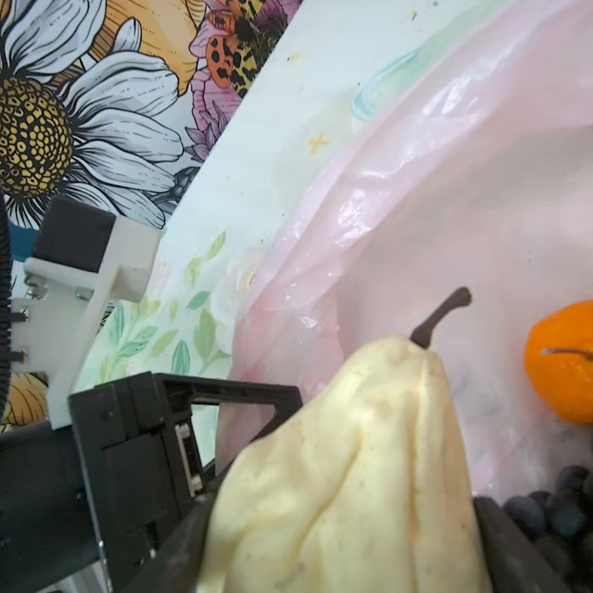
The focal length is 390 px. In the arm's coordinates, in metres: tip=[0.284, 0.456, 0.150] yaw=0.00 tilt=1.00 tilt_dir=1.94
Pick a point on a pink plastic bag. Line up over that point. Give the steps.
Pink plastic bag: pixel (513, 186)
Going straight down, the gripper lands at: (340, 521)
Offset right in the picture ≈ 0.052 m
Offset up in the picture ≈ 0.173 m
Picture right, in the arm's axes = (cos(yaw), sin(yaw)) = (cos(0.00), sin(0.00)) = (1.000, 0.000)
Picture up, in the arm's axes = (-sin(yaw), cos(yaw)) = (0.000, 1.000)
Move = offset right * picture right + offset up * picture up = 0.052 * (1.000, 0.000) + 0.173 * (0.000, 1.000) = (0.052, 0.173) m
Target = tip + move = (0.284, 0.456) + (0.052, 0.173) = (0.336, 0.629) m
Length of the move = sqrt(0.052^2 + 0.173^2) = 0.181 m
Lined up to begin with (within 0.02 m)? 0.181 >= 0.02, so no
